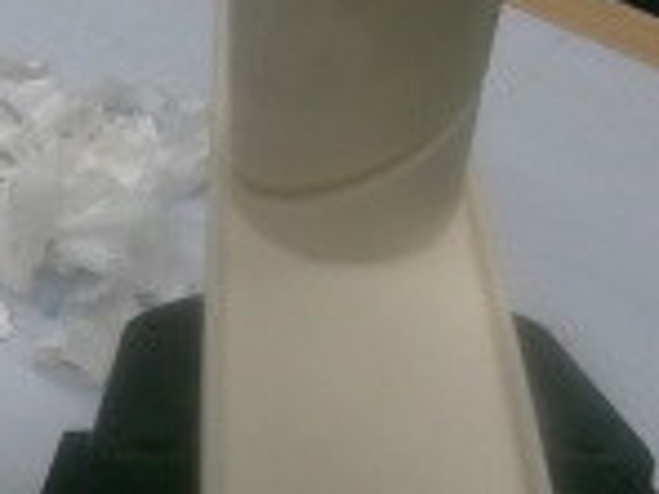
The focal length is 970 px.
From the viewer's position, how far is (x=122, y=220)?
10.90 inches

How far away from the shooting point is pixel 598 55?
0.418 meters

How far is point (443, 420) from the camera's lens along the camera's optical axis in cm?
8.3

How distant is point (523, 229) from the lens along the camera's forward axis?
1.030 ft

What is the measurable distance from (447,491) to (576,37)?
1.231 ft

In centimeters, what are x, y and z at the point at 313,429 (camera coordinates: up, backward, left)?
(-1.6, -8.1, 0.1)

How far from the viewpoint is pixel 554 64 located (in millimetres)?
403

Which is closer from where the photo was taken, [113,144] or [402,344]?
[402,344]

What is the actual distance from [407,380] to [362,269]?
1.4cm

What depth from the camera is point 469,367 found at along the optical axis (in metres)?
0.087

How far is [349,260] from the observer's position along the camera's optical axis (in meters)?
0.096

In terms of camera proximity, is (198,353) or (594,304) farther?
(594,304)

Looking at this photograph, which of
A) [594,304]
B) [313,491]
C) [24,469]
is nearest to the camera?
[313,491]

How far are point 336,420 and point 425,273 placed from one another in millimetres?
20

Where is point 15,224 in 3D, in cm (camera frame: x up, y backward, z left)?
(0.6, -26.6, 8.8)

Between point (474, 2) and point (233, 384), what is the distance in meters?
0.040

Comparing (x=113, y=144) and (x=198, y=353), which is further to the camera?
(x=113, y=144)

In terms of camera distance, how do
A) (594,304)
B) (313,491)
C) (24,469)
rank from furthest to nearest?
1. (594,304)
2. (24,469)
3. (313,491)

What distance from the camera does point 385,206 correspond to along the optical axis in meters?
0.098

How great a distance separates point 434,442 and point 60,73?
27.9cm

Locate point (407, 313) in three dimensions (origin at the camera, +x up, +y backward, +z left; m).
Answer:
(-0.006, -0.091, -0.007)

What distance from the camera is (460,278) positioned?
9.5 centimetres

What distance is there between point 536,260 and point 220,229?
218 mm
